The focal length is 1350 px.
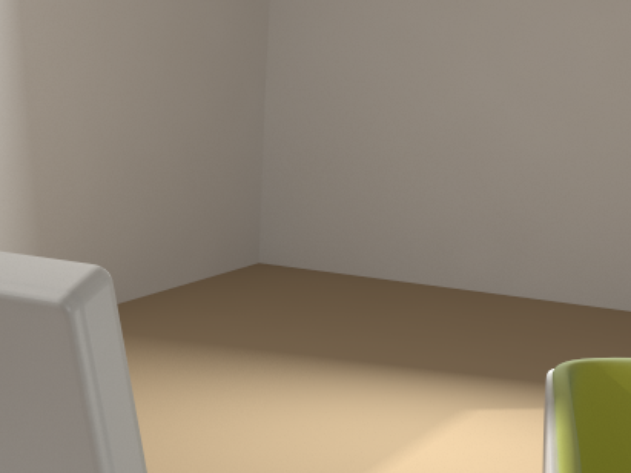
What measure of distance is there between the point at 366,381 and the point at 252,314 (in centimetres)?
112

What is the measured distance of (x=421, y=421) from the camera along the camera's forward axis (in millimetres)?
4525

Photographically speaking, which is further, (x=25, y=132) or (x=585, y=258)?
(x=585, y=258)

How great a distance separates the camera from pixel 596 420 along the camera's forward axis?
1925 millimetres

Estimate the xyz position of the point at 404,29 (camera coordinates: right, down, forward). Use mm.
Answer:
(443, -1012, 6659)

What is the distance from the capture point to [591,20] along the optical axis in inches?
245

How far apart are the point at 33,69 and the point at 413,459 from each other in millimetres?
2260

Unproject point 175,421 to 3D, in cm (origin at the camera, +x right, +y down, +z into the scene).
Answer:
(-44, 56, 443)

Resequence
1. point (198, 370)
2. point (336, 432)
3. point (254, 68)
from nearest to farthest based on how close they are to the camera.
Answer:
point (336, 432) < point (198, 370) < point (254, 68)

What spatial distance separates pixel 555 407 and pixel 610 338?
4070 mm

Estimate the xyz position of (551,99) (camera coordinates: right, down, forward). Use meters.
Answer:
(1.11, -0.64, 6.37)

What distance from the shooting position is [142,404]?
4599 mm

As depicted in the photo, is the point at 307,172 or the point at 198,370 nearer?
the point at 198,370

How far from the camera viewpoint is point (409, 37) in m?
6.66

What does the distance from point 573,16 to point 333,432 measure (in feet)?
8.95

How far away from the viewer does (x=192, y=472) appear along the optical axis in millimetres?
3970

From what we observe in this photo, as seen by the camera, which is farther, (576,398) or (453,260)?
(453,260)

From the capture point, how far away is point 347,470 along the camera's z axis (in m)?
4.03

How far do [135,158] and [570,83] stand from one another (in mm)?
2041

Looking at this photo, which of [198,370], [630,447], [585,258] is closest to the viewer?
[630,447]

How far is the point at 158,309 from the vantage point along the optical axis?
6017 millimetres

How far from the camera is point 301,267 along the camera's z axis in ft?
23.3

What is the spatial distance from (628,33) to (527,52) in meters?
0.49
